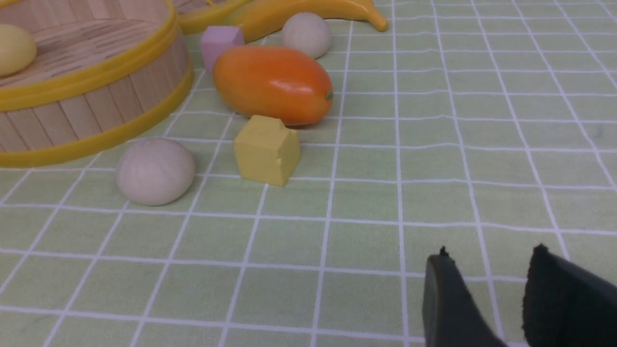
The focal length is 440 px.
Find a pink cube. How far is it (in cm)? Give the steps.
Position in the image: (221, 37)
Endpoints: (202, 56), (235, 26)
Apparent size = √((235 − 202)² + (56 − 26)²) = 45 px
Real size ≈ 4.4 cm
Distance = focal length × real size ÷ apparent size = 440 × 4.4 ÷ 45 = 43.0 cm
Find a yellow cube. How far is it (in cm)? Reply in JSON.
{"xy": [266, 142], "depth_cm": 30.2}
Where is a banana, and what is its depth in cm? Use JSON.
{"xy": [262, 16], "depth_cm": 48.7}
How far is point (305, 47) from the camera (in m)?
0.44
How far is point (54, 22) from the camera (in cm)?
47.3
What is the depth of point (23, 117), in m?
0.32
